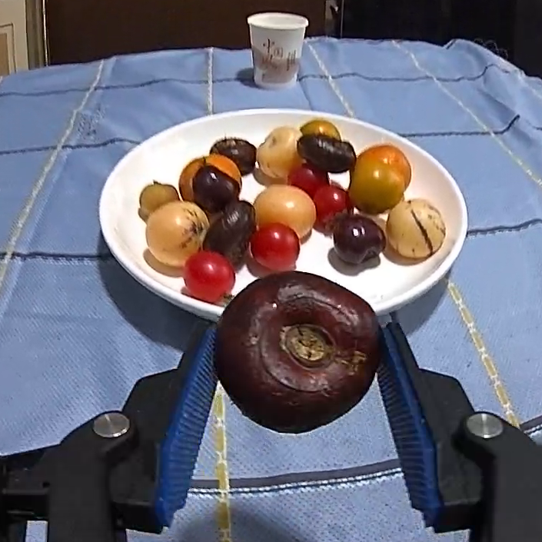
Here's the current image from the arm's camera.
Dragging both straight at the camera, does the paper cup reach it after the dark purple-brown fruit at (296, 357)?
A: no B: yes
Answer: B
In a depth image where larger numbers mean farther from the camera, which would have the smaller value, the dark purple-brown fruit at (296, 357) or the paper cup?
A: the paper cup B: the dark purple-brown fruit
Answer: B
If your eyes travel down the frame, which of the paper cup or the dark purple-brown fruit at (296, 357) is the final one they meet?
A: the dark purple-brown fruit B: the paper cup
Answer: A
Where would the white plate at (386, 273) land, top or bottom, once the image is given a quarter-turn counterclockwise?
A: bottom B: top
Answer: B
